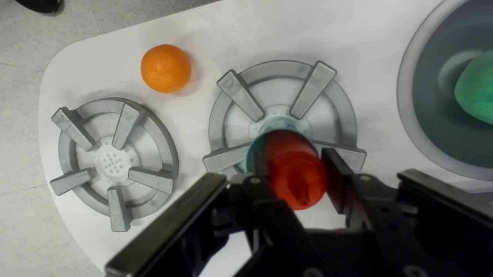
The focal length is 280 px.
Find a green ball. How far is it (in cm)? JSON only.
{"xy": [475, 82], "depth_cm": 23.3}
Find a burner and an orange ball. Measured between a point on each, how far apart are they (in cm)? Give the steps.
Burner: at (117, 151), depth ≈ 28.4 cm
Orange ball: at (165, 64), depth ≈ 23.1 cm
Offset in the image plane ≈ 9.7 cm
Depth offset = 28.4 - 23.1 = 5.3 cm
Total distance = √(offset in the image plane² + depth offset²) = √(9.7² + 5.3²) = 11.1 cm
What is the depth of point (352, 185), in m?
0.128
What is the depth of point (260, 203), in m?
0.101
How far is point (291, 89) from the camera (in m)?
0.244
